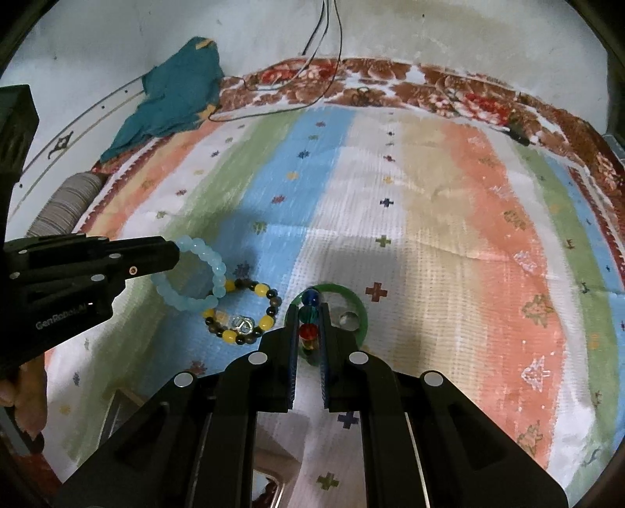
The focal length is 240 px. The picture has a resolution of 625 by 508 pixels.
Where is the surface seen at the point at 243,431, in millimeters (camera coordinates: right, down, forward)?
(-17, 44, 47)

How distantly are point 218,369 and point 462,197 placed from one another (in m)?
0.352

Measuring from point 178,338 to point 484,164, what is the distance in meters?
0.513

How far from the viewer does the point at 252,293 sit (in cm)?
23.4

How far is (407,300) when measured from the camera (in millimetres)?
204

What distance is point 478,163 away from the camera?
0.320 m

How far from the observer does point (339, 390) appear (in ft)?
0.224

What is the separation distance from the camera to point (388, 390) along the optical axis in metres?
0.062

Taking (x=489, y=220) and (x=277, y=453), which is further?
(x=489, y=220)

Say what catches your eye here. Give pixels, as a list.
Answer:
- small silver ring (349, 319)
- multicoloured bead bracelet (309, 313)

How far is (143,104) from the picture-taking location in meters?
0.575

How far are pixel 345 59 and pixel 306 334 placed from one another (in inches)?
34.26

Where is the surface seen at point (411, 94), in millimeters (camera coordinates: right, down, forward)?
(268, -434, 500)

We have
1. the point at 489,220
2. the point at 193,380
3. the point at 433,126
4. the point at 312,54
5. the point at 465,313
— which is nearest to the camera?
the point at 193,380

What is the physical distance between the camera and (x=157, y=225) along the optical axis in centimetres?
31.7

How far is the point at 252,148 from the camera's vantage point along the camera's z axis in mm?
414

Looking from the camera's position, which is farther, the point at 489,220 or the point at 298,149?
the point at 298,149

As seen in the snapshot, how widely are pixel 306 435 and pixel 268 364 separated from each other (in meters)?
0.127
